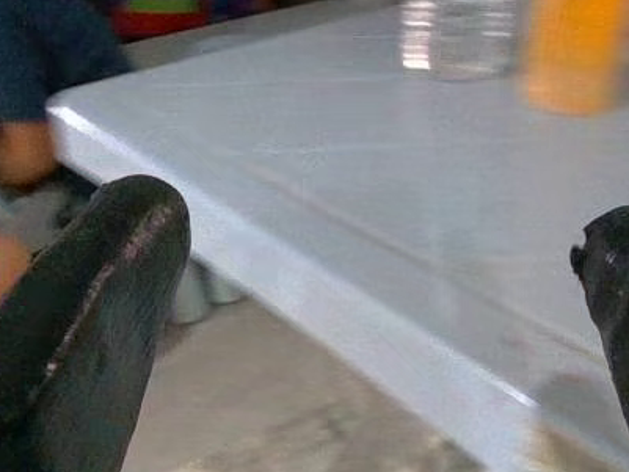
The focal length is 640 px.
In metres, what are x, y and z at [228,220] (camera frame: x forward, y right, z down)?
(0.287, -0.039, -0.007)

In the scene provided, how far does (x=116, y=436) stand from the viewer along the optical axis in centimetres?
7.8

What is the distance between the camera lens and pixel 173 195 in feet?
0.320

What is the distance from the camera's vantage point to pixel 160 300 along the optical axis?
92mm

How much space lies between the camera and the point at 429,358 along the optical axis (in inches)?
8.44

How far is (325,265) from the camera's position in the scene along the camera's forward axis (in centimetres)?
25.2

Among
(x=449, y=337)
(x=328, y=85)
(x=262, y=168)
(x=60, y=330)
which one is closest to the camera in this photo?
(x=60, y=330)

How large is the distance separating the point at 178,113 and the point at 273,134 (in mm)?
70

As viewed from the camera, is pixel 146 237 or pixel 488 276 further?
pixel 488 276

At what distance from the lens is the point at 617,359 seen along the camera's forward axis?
0.298 ft

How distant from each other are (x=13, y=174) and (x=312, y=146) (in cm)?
77.7

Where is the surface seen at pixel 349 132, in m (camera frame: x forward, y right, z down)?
(0.357, 0.020, -0.059)

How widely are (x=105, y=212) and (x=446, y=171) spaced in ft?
0.818

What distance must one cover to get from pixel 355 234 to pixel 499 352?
86 mm

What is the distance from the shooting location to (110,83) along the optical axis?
441 mm

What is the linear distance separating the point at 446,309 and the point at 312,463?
2.977ft

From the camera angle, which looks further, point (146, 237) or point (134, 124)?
point (134, 124)

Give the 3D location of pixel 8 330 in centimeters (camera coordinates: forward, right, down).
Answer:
(6.4, -3.0, 0.9)

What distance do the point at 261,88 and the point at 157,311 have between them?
349mm

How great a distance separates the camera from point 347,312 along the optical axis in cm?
24.2

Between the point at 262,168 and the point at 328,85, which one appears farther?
the point at 328,85

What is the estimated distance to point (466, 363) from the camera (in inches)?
7.99

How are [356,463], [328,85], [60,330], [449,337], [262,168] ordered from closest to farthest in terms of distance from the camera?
[60,330]
[449,337]
[262,168]
[328,85]
[356,463]
